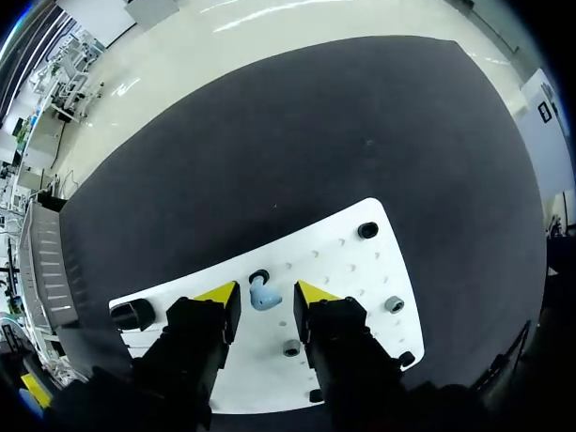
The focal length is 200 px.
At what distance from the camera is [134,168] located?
0.555 ft

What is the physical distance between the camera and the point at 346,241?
0.135 metres

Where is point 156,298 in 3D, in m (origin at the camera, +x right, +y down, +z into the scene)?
(-0.119, 0.077, 0.142)

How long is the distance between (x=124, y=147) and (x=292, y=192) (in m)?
0.221

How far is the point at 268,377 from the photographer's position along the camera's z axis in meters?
0.125

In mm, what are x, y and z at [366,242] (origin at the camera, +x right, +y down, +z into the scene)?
(57, 19, 134)

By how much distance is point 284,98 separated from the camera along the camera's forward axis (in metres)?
0.161

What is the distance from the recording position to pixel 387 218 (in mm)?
135

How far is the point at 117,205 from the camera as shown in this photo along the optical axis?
166mm

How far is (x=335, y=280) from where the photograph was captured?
0.132m

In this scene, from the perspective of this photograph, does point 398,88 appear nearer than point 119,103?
Yes

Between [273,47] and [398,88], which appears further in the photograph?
[273,47]

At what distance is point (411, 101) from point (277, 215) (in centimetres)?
18.0

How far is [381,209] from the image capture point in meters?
0.136

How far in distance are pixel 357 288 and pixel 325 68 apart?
0.686ft

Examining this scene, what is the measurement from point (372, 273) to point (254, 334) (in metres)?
0.099

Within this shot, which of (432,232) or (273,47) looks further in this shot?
(273,47)

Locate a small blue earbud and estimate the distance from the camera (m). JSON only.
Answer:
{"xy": [264, 297], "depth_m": 0.103}

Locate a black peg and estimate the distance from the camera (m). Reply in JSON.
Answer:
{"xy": [260, 277], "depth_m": 0.128}
